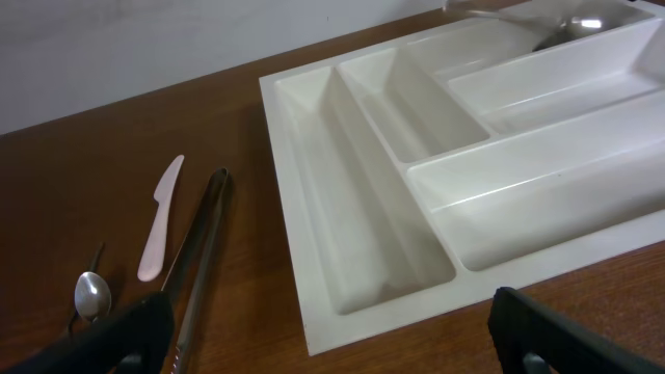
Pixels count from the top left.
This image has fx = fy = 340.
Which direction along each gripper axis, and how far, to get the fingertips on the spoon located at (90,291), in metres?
0.189 metres left, then 0.115 metres down, then 0.127 metres forward
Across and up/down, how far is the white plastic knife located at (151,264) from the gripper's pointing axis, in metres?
0.159 metres left, then 0.116 metres down
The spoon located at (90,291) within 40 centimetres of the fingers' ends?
yep
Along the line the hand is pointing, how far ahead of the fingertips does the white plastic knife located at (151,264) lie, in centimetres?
16.2 centimetres
